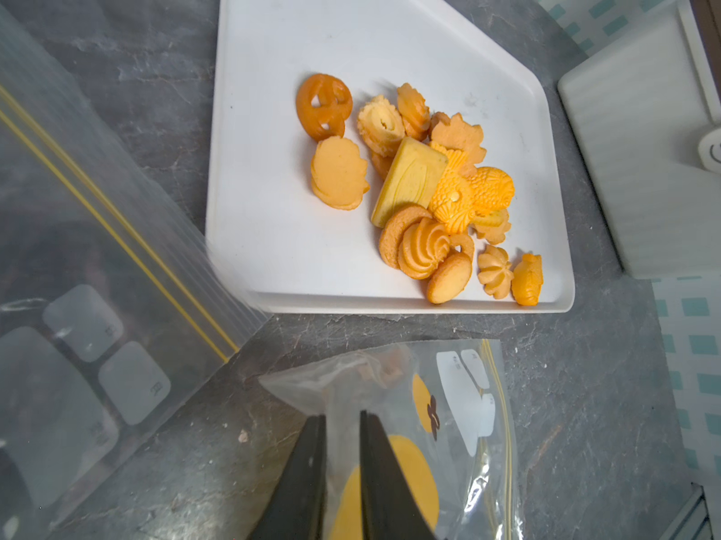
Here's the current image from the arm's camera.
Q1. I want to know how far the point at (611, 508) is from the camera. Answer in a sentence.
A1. In this image, the depth of the point at (611, 508) is roughly 35.4 centimeters.

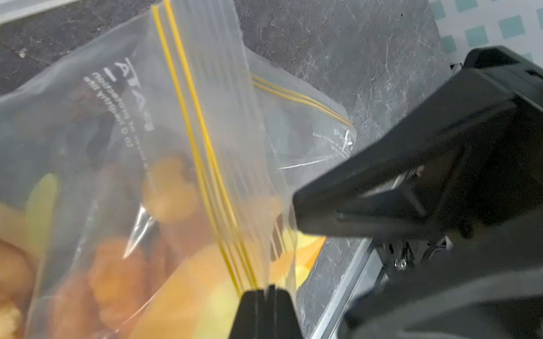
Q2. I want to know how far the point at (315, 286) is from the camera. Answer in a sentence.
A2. In this image, the depth of the point at (315, 286) is roughly 30.3 centimeters.

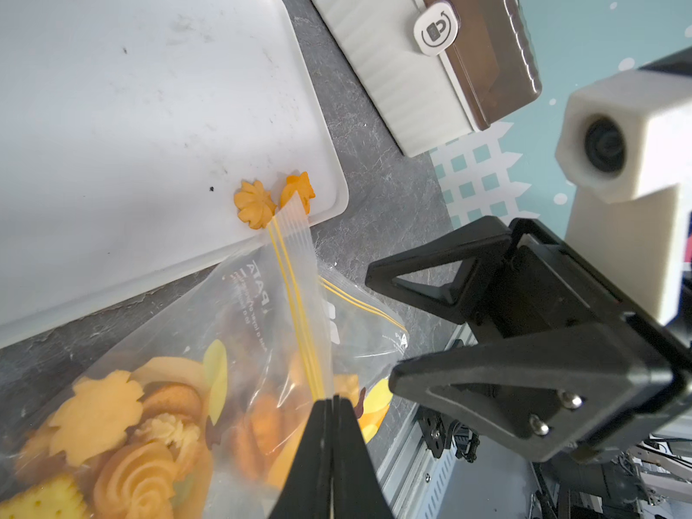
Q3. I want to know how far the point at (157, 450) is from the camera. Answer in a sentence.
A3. In this image, the depth of the point at (157, 450) is roughly 15.3 centimeters.

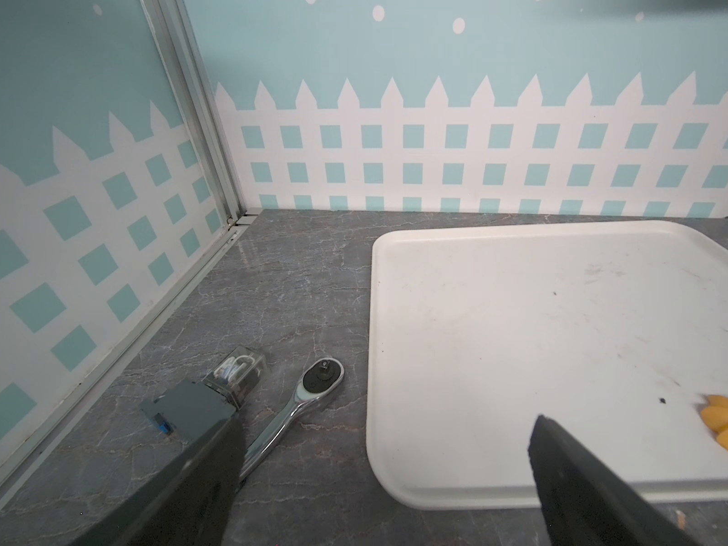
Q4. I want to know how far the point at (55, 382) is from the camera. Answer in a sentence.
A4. In this image, the depth of the point at (55, 382) is roughly 29.5 centimeters.

